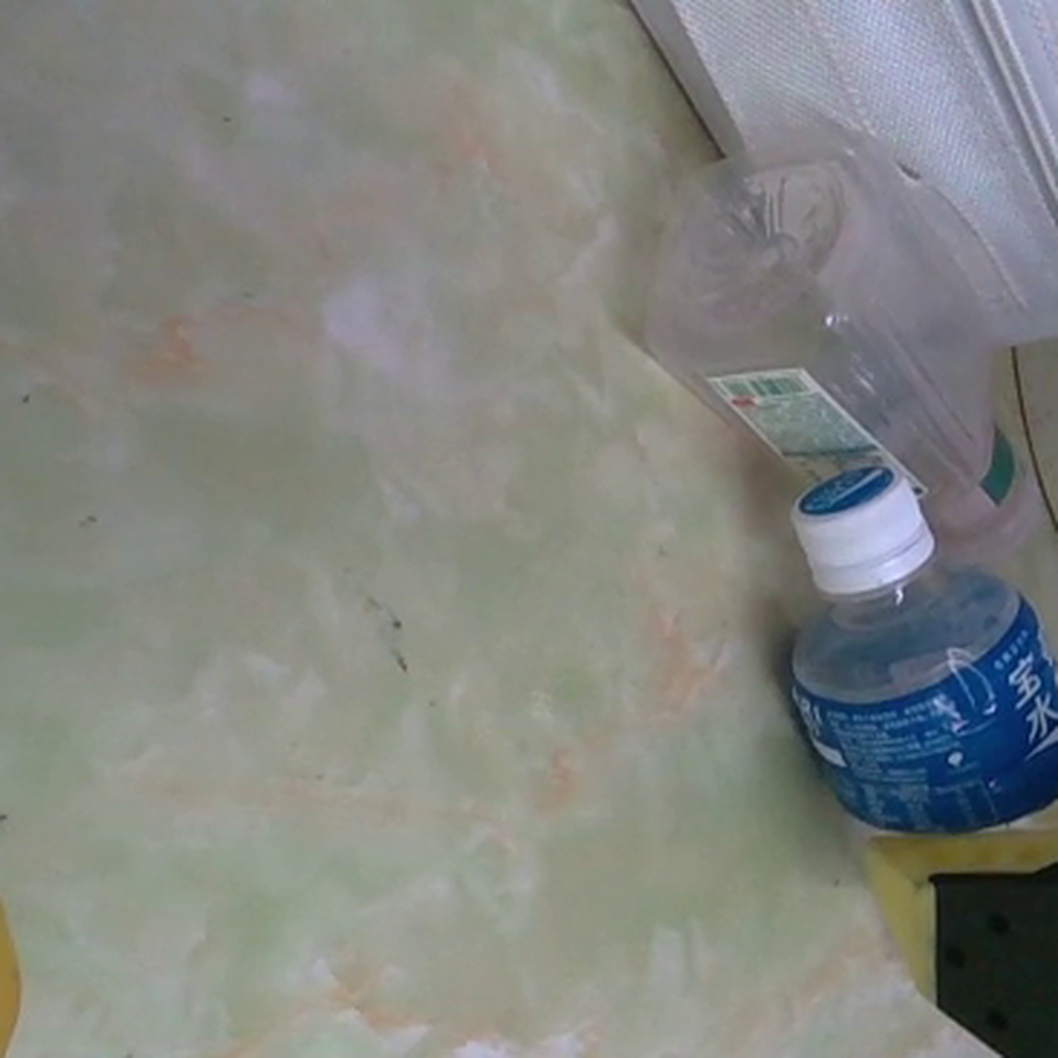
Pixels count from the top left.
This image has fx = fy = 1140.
If this photo were printed on thin paper, held up to a light and viewed from the back, on which side would the blue-labelled bottle located at <935, 701> be: left or right?
left
After a vertical flip (top swapped with bottom), which half of the image would the part of the white case located at <998, 1> be in, right or left?
right
